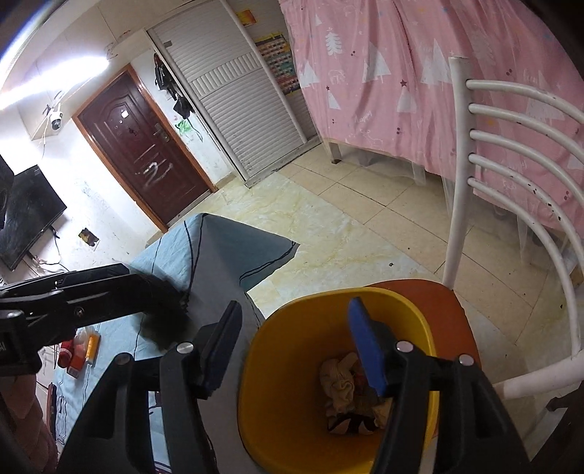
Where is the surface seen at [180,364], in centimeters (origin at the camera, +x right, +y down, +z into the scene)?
(-3.9, 4.0, 6.3)

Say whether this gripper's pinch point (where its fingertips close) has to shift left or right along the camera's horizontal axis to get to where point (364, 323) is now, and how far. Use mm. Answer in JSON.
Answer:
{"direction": "right", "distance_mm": 31}

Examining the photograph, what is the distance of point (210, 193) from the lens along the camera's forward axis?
2615 mm

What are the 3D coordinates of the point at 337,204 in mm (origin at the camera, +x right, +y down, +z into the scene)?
(291, -289, 1423)

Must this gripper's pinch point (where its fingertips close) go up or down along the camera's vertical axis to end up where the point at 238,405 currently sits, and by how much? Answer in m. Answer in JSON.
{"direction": "down", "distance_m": 0.136}

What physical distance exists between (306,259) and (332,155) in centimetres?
102.0

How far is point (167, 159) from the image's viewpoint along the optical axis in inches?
85.16

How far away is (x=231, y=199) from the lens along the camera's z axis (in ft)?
7.219

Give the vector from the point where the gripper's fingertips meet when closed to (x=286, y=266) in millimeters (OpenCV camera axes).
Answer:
(-38, 62, 1132)

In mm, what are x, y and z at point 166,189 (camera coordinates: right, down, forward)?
(-1530, -716, 2334)

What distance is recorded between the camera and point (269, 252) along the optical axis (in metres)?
0.433

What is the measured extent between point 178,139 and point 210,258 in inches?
97.85

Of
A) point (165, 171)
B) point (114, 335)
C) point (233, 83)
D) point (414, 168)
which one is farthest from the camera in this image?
point (165, 171)

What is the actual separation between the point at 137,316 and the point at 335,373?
0.327 meters

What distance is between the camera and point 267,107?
1816 millimetres

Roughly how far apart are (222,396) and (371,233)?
3.641 feet

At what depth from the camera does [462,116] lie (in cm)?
18.9

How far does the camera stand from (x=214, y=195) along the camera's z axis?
2.515 m

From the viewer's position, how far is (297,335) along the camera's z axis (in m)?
0.309

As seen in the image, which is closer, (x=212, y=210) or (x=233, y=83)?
(x=233, y=83)

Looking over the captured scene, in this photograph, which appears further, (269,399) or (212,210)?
(212,210)

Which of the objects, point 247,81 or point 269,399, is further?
point 247,81

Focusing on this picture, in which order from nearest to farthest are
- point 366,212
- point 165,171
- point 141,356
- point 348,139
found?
point 141,356
point 366,212
point 348,139
point 165,171

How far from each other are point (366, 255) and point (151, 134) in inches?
99.57

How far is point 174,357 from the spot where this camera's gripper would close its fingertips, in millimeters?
78

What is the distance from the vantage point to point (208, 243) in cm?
29.9

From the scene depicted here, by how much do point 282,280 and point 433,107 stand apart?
117.2 centimetres
